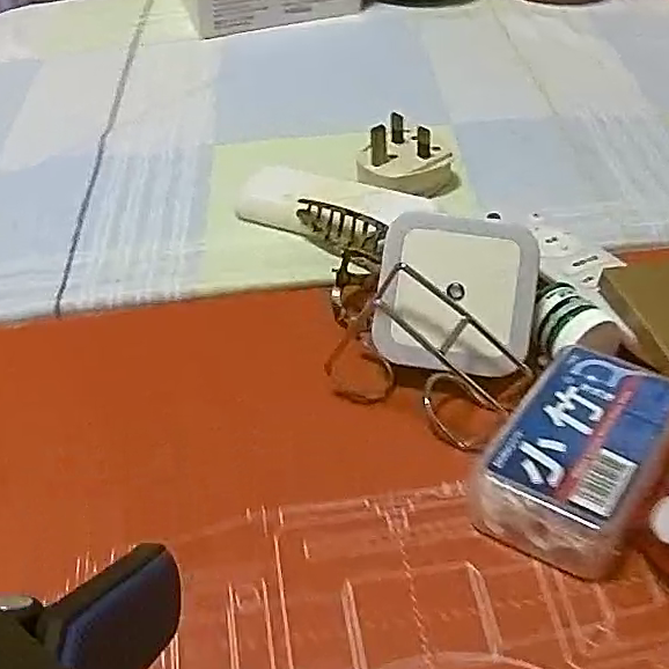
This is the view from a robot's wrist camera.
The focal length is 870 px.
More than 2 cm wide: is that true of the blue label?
Yes
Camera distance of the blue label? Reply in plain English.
The blue label sits about 32 cm away.
